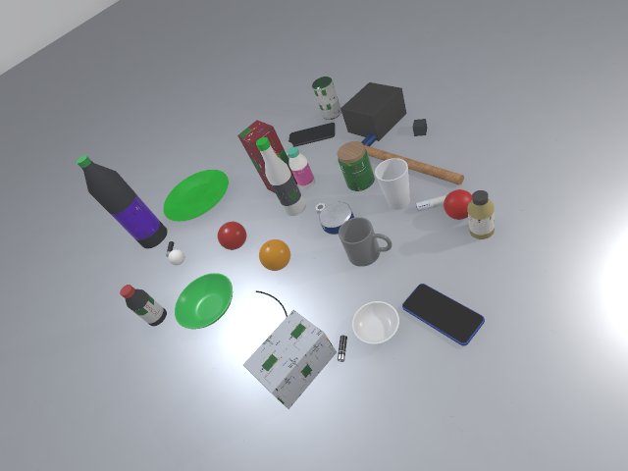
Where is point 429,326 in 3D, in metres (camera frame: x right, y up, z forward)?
(0.221, -0.174, 0.796)

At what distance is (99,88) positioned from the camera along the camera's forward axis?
91.06 inches

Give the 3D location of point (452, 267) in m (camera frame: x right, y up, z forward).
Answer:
(0.289, -0.066, 0.863)

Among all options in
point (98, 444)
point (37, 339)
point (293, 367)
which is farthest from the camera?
point (37, 339)

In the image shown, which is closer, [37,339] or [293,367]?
[293,367]

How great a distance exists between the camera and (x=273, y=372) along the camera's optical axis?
744 mm

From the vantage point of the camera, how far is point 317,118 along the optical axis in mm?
1398

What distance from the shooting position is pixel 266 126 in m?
1.07

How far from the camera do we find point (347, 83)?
1479 millimetres

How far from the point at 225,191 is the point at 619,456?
1.07 metres

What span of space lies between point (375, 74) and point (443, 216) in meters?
0.73

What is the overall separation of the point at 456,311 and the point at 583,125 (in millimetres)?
595

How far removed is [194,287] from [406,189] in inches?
22.34

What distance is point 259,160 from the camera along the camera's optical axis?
1.10 metres

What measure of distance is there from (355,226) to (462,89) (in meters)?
0.62

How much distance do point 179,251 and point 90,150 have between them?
101.5 cm

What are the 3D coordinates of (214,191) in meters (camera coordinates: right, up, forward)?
(-0.314, 0.138, 1.307)

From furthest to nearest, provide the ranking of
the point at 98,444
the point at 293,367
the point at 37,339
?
the point at 37,339, the point at 98,444, the point at 293,367

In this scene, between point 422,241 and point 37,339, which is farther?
point 37,339

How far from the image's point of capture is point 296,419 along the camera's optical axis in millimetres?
763

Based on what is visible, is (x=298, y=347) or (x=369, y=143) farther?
(x=369, y=143)

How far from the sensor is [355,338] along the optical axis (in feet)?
2.72

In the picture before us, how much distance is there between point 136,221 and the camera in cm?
115.7
